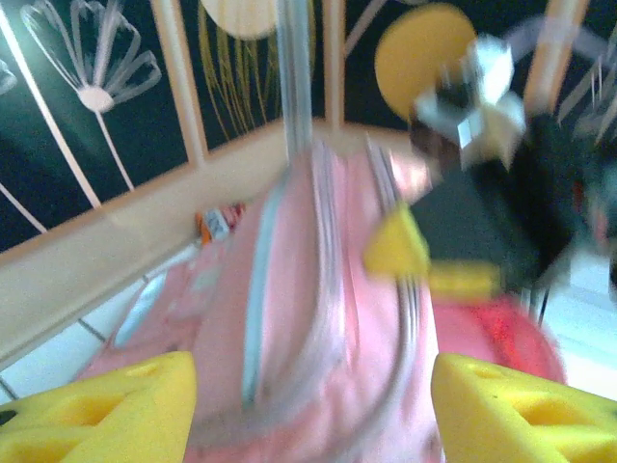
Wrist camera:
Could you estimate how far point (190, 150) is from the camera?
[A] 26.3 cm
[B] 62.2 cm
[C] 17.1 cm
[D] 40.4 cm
[B]

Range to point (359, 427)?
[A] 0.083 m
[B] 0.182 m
[B]

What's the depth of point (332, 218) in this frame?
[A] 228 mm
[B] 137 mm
[A]

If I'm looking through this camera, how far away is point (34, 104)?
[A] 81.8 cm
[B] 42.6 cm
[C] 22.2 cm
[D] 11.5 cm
[B]

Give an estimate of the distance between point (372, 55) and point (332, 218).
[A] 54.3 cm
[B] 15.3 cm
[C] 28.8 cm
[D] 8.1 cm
[A]

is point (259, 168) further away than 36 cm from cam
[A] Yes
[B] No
[A]

